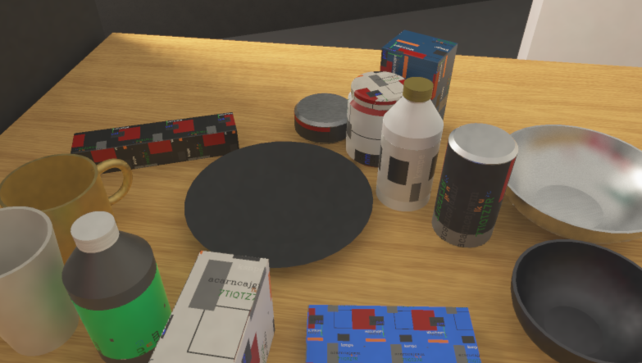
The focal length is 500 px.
Prompt: Give me the depth of the point at (326, 203).
Response: 58.4 centimetres

Prompt: Give me the depth of the jar at (370, 113).
Response: 58.8 centimetres

Prompt: Give me the depth of the plate at (279, 203).
Response: 58.4 centimetres

Prompt: Give me the depth of the box at (160, 142).
Response: 62.2 centimetres

